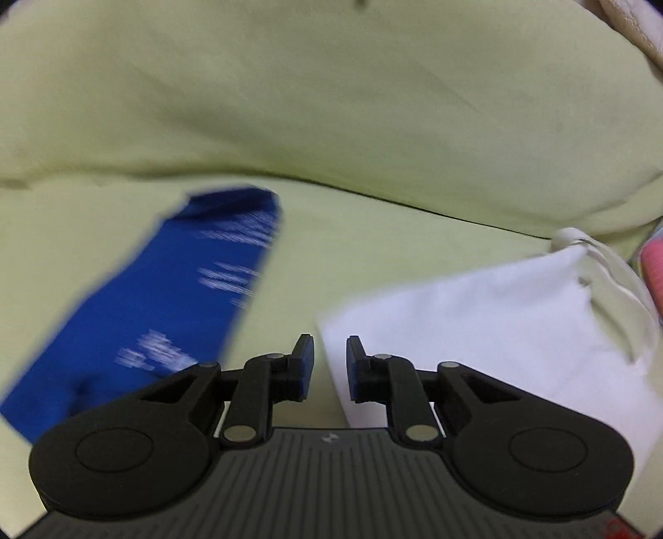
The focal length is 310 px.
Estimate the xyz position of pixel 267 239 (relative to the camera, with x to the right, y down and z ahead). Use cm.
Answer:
(-7.5, -3.8, 34.1)

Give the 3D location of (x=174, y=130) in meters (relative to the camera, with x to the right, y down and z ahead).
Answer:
(-0.247, -0.221, 0.400)

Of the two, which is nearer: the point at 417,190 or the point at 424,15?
the point at 424,15

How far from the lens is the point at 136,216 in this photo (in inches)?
14.83

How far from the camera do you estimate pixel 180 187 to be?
434 mm

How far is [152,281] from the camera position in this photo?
0.279m

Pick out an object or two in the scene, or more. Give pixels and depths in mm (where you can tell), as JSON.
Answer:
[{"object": "sofa cover", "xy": [332, 103], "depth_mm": 375}, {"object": "pink towel", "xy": [652, 265]}, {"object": "bag", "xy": [475, 323], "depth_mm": 304}]

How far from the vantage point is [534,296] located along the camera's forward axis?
0.329 meters

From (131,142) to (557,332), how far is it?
68.5 centimetres

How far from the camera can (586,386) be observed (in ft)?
0.829

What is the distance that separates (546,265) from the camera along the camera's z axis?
0.334 meters

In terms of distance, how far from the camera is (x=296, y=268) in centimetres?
34.2

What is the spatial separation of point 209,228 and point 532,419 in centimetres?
36.8

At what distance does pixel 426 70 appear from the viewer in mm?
331

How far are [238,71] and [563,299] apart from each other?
53.2 cm

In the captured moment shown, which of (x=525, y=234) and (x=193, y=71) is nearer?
(x=193, y=71)

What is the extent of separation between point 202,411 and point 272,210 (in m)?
0.323

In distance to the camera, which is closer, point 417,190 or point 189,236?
point 189,236
